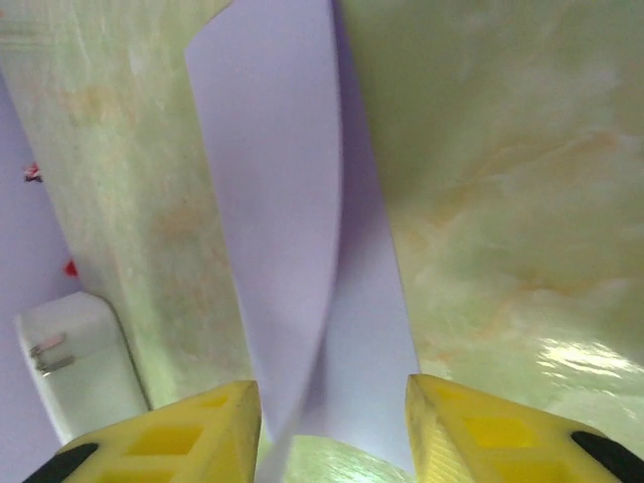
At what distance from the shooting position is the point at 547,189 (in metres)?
0.093

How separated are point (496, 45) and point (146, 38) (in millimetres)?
199

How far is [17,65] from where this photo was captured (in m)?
0.481

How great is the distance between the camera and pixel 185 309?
0.978ft

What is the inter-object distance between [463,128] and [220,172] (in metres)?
0.132

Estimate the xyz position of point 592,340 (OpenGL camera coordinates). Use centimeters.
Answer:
(6.6, -2.4, -9.5)

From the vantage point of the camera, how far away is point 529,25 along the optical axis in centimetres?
8.6

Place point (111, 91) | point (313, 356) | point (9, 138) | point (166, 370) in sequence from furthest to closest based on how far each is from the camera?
point (9, 138), point (166, 370), point (111, 91), point (313, 356)

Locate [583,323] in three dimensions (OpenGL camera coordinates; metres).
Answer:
(0.064, -0.020, -0.096)

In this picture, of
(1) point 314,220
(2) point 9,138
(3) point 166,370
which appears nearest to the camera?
(1) point 314,220

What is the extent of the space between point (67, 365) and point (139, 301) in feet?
0.494

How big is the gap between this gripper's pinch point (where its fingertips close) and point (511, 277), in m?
0.057

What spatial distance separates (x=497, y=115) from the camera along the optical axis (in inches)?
3.78

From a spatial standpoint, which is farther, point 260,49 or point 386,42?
point 260,49

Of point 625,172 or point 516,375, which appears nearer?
point 625,172

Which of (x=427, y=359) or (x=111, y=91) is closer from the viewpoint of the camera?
(x=427, y=359)

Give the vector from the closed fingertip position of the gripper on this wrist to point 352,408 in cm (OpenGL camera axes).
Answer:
(1.1, -3.9, -8.5)

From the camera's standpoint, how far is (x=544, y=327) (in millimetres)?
103

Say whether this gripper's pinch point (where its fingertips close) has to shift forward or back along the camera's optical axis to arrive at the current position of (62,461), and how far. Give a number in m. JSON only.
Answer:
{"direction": "back", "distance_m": 0.033}

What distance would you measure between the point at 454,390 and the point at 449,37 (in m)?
0.085

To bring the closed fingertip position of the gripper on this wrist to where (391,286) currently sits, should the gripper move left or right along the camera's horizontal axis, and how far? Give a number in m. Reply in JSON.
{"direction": "right", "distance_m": 0.022}

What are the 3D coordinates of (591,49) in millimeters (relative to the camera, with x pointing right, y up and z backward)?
(55, 39, -79)

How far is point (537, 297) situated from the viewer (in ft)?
0.335

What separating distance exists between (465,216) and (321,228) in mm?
61

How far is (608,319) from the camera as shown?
9.2 cm

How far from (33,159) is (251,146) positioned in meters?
0.681

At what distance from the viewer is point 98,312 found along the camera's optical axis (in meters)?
0.492
